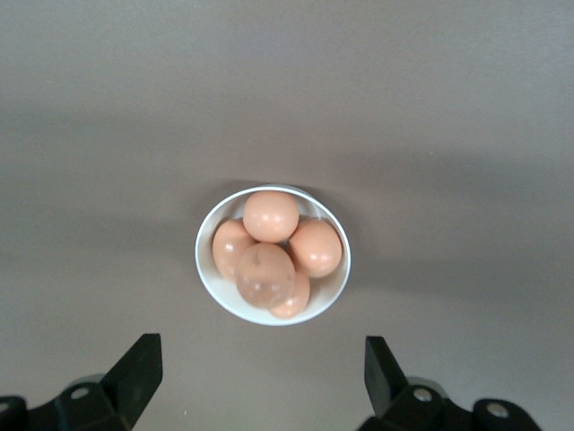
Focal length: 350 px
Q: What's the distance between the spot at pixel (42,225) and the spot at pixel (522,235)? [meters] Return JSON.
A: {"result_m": 0.425}
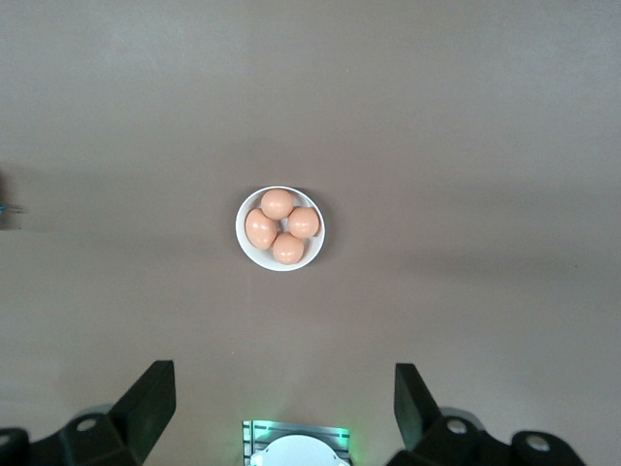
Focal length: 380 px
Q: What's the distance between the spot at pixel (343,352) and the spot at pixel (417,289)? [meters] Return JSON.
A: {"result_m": 0.161}
